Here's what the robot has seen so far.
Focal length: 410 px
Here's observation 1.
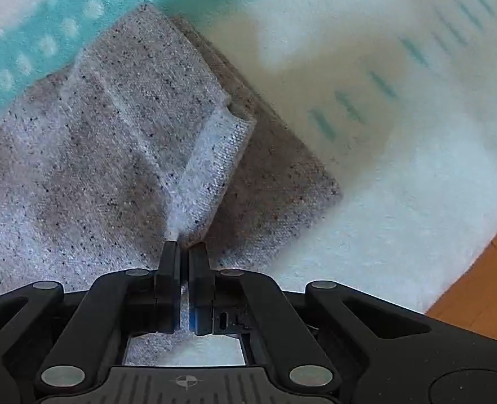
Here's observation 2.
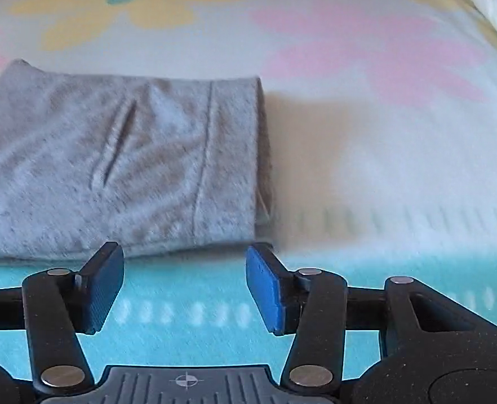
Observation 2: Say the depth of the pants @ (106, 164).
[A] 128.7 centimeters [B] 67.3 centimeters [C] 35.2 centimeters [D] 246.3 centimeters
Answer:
C
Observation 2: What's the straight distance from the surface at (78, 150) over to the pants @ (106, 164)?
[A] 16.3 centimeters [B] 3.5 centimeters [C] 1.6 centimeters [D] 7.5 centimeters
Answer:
B
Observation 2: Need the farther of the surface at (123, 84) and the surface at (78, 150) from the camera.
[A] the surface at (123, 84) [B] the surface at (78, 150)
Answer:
A
